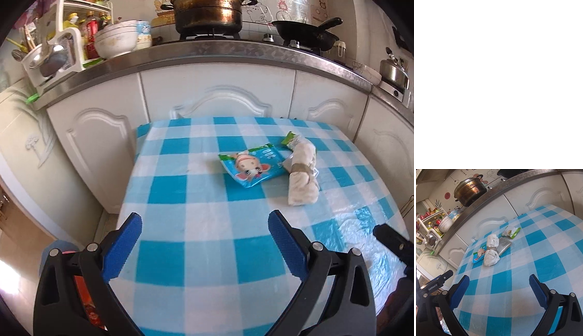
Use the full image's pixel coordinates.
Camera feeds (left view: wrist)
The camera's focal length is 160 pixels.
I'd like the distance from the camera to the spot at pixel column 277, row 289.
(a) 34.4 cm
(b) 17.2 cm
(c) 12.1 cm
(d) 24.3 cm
c
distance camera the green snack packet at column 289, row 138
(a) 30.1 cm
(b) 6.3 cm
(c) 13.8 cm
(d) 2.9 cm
a
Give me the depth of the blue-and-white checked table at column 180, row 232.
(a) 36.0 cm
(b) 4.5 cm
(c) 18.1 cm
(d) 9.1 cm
c
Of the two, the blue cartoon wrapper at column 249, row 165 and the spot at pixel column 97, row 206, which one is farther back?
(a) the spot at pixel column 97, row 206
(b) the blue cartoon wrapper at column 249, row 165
a
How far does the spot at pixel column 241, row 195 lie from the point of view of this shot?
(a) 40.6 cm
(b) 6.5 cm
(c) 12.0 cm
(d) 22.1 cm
d
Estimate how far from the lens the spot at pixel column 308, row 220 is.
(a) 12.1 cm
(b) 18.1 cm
b
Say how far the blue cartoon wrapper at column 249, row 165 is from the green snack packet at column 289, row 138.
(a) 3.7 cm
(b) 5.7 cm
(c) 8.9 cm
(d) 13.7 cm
d
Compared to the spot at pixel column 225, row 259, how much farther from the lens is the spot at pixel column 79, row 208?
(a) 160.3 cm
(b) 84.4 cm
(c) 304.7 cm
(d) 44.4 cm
d
